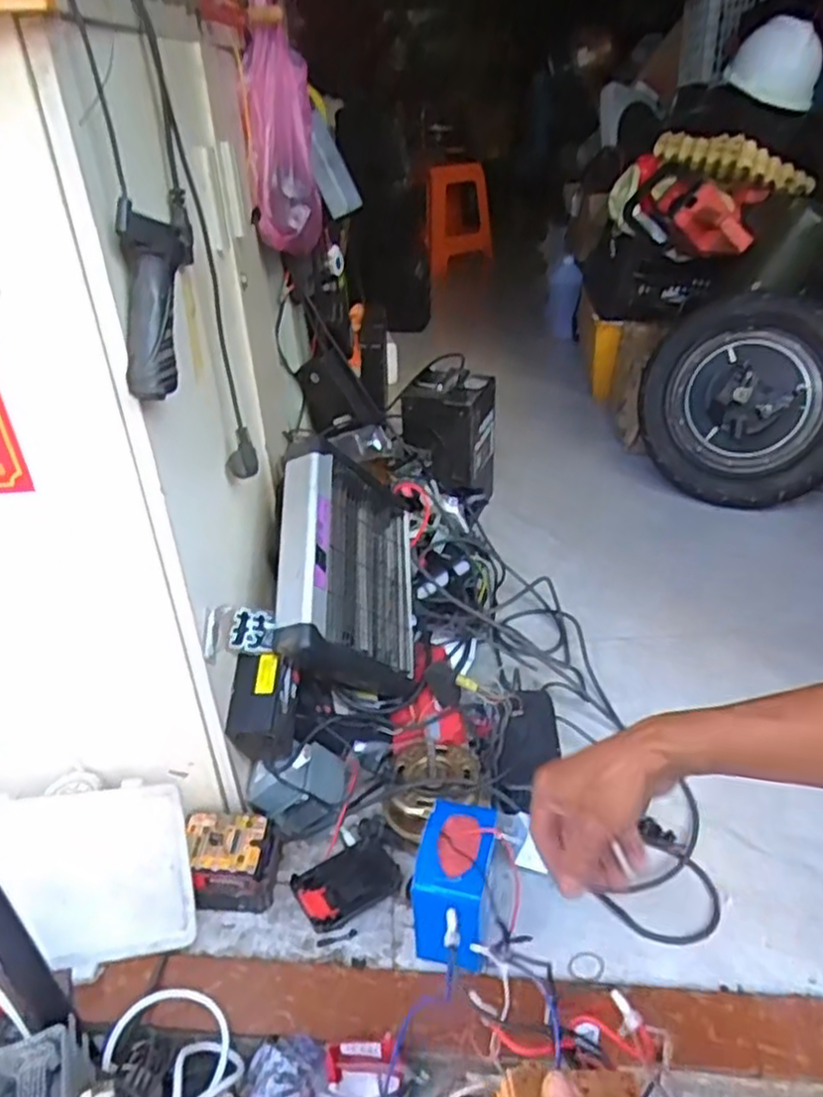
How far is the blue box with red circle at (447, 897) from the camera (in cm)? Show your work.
Opposite edges: (457, 803), (440, 965)
Physical span: about 16.9 cm
Span in the image = sqrt((457 - 440)^2 + (965 - 803)^2) = 163 px
Focal length: about 740 px
Distance = focal length * physical span / span in the image = 740 * 16.9 / 163 = 76.7 cm
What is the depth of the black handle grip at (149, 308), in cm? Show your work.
Opposite edges: (128, 197), (142, 402)
Physical span: about 16.5 cm
Span in the image = sqrt((142 - 128)^2 + (402 - 197)^2) = 205 px
Distance = focal length * physical span / span in the image = 740 * 16.5 / 205 = 59.6 cm
